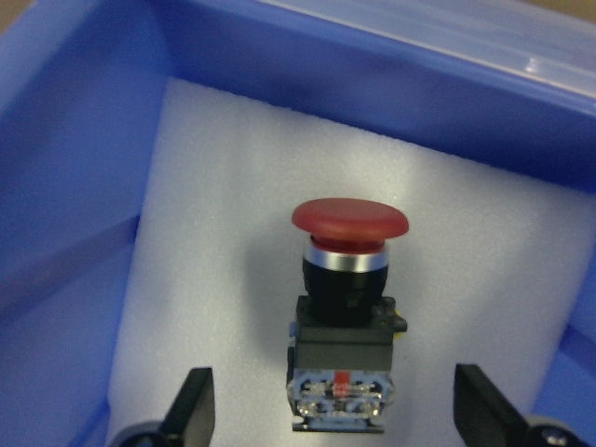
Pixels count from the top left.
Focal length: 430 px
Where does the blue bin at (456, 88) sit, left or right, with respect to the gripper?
Right.
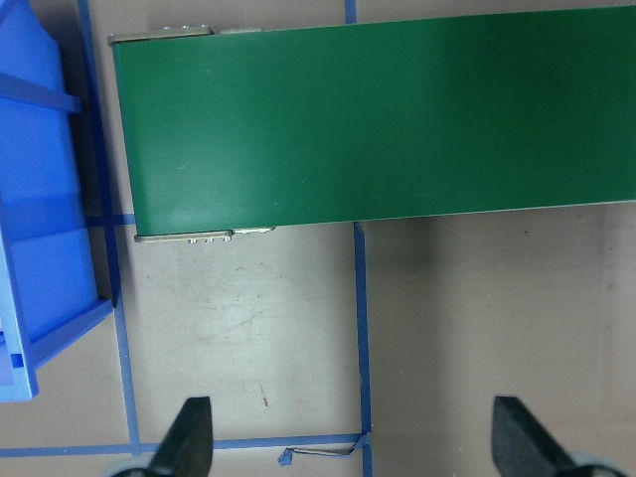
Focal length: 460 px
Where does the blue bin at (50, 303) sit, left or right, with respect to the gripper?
Left.
